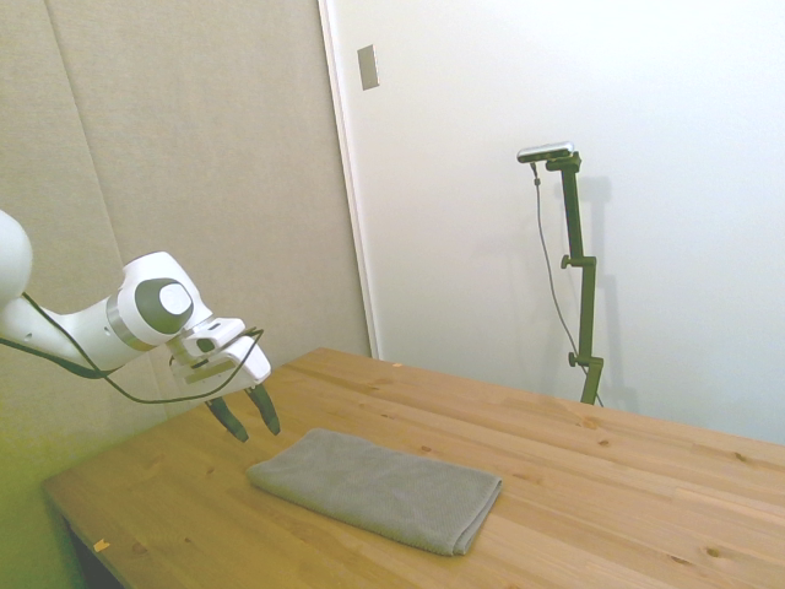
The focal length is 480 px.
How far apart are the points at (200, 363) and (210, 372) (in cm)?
2.8
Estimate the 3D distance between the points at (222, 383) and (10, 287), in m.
0.359
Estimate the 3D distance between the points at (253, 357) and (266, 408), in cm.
10.1
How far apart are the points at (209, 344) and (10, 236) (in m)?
0.311
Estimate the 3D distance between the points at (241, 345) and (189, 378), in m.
0.152
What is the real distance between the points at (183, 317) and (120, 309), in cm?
8.0
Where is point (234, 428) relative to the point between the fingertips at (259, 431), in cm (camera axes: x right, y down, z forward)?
-4.6, -0.2, 1.0
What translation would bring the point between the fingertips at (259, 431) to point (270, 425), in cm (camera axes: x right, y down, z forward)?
2.9, -2.1, -3.7
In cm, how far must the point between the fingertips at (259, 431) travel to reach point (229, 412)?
6.3
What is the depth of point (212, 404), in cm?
84.7
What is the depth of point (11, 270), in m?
0.482
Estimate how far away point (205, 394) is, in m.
0.830
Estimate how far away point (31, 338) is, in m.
0.601
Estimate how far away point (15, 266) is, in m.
0.484
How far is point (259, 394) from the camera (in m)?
0.796
